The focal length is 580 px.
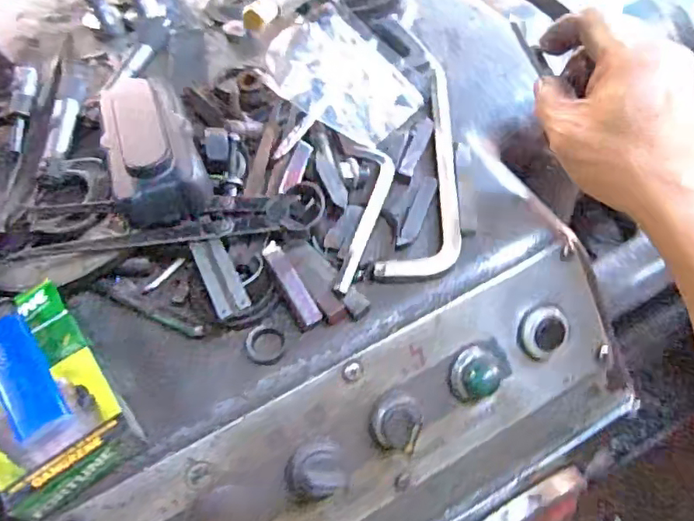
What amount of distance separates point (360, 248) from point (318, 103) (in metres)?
0.12

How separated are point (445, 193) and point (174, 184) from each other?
6.03 inches

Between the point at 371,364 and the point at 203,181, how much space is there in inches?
5.29

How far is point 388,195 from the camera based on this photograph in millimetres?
347

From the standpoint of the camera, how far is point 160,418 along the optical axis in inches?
11.16

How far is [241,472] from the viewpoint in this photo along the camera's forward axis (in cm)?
28.6

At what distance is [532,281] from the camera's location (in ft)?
1.07

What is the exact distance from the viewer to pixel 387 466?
0.31 metres

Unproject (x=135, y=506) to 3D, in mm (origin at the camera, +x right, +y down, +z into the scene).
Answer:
(-98, 114, 274)

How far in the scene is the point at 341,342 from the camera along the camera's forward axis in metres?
0.30

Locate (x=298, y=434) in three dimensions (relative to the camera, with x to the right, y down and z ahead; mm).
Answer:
(-24, 88, 293)

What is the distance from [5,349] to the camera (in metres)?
0.27

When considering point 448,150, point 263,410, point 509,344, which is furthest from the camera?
point 448,150

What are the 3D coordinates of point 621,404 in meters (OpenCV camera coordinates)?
(0.170, 0.089, 0.348)

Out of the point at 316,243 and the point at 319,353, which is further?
the point at 316,243

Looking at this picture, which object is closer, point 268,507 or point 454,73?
point 268,507

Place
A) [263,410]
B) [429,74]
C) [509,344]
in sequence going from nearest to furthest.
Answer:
[263,410] → [509,344] → [429,74]

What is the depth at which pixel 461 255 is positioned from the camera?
0.32 metres

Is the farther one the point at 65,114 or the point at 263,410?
the point at 65,114

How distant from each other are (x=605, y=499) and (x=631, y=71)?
51.91 inches

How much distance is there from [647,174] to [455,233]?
103mm

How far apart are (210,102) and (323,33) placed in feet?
0.30

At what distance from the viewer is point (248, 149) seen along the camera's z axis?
35.6cm
